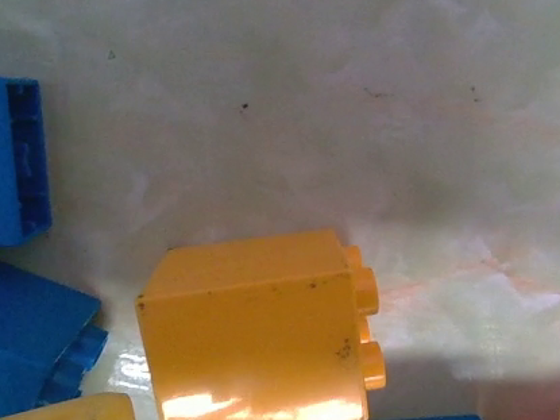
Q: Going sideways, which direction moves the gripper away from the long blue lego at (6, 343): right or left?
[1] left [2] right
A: [2]
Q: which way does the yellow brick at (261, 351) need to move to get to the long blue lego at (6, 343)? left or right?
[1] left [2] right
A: [1]
